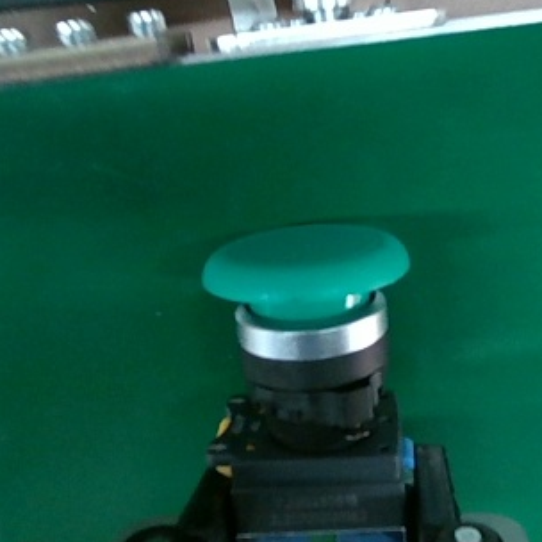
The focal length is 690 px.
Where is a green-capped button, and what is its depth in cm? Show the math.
Position in the image: (295, 273)
Opposite edges: (204, 273), (403, 273)
Span in pixels = 403 - 204 = 199 px
Physical span: about 3.9 cm
Distance = focal length * physical span / span in pixels = 690 * 3.9 / 199 = 13.5 cm
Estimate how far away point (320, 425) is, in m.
0.13
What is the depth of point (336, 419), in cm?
13.2
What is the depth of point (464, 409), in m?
0.16
